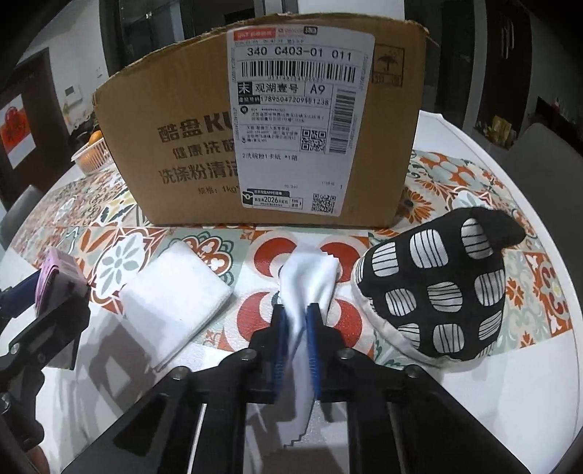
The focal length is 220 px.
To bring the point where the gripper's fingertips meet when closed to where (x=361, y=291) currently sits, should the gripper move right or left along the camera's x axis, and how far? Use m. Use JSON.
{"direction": "right", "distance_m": 0.036}

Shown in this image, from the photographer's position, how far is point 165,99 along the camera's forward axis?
0.317 ft

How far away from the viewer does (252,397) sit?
67 mm

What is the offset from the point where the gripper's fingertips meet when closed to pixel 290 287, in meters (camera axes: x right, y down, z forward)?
(-0.003, -0.015, 0.003)

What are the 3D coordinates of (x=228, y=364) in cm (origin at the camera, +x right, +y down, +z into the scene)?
(-2.5, 4.2, 7.3)

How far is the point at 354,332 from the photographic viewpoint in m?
0.121

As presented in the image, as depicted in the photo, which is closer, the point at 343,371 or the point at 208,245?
the point at 343,371

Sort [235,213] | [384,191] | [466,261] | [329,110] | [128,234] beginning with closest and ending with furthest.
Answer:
[466,261]
[329,110]
[384,191]
[235,213]
[128,234]

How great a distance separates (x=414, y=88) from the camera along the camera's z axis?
8.3 centimetres

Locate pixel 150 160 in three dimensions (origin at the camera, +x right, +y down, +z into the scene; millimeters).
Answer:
(-108, -67, 133)

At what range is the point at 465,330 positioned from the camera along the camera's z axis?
78mm

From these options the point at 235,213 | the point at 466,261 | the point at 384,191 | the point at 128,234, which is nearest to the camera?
the point at 466,261

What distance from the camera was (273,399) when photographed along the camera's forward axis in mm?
67

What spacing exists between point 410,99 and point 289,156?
0.262 feet

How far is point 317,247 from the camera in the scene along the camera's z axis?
16.4 cm

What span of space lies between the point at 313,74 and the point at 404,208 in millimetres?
144

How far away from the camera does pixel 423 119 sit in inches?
15.15

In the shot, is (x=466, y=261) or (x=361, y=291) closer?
(x=466, y=261)

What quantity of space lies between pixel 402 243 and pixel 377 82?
8.3 centimetres

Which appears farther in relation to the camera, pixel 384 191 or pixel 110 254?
pixel 110 254

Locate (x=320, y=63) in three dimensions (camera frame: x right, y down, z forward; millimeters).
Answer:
(13, -92, 82)

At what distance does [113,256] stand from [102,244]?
0.134 ft

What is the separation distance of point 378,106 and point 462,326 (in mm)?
119

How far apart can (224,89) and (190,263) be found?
0.121m

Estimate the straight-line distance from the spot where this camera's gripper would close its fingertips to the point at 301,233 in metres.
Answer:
0.067

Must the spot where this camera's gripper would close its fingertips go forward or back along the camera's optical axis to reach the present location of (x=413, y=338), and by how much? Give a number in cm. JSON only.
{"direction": "back", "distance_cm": 2.8}

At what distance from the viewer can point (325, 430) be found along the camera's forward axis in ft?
0.285
